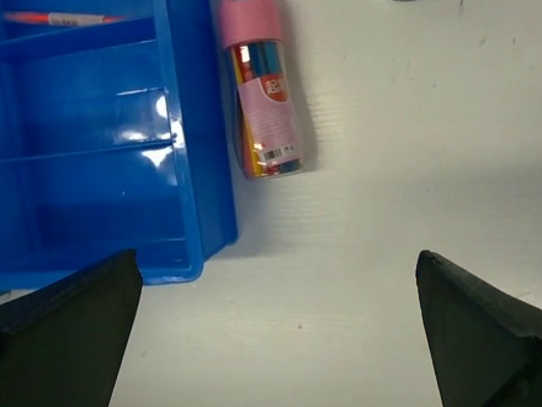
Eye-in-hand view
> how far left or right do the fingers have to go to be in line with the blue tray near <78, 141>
left 17.8 cm
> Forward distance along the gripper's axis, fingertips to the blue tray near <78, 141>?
roughly 21.5 cm
